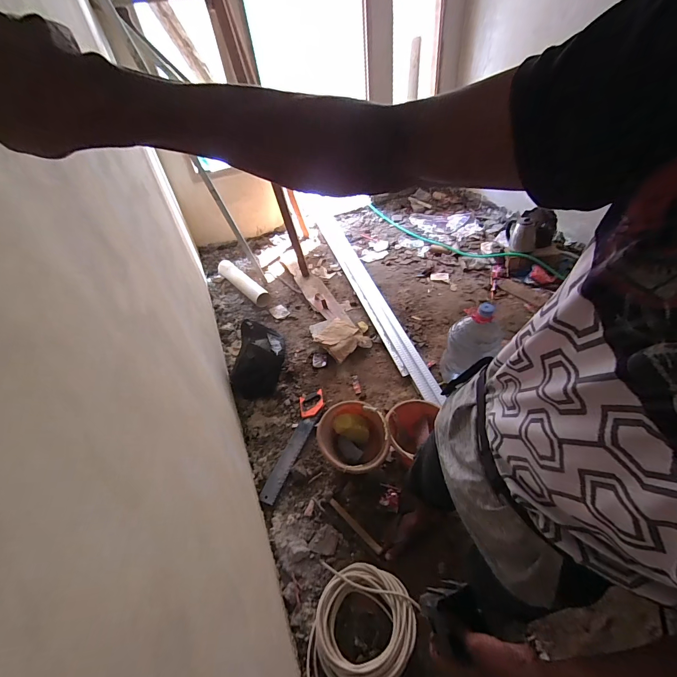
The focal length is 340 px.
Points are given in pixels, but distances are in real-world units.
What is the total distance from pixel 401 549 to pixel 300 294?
1.64 metres

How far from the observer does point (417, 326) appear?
2.03 meters

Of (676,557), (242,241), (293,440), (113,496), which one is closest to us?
(676,557)

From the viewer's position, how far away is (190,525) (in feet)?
1.90

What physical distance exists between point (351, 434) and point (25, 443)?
3.945 feet

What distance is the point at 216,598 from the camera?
1.993 ft

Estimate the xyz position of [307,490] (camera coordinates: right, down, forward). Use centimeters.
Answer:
(-13.0, 64.1, 142.2)

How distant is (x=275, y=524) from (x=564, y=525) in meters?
1.18

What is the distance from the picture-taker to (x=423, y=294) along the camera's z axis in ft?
7.27

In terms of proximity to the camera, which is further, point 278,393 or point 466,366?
point 278,393

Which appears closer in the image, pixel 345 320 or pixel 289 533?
pixel 289 533

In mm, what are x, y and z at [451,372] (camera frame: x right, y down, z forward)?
(581, 175, 1730)

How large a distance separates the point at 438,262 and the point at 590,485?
92.97 inches

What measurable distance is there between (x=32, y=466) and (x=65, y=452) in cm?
5.5

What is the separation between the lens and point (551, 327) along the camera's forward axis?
276 mm

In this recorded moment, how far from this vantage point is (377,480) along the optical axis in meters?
1.38

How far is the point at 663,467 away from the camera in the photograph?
21.2 cm

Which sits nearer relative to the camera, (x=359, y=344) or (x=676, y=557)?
(x=676, y=557)

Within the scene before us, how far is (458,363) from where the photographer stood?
62.22 inches

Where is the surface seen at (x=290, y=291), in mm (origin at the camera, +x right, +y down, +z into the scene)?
(-336, -333, 2370)

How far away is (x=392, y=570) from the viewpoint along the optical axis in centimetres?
114.7

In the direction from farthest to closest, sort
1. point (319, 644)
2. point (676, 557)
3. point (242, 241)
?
point (242, 241) > point (319, 644) > point (676, 557)

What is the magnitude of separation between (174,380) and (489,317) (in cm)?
121.0
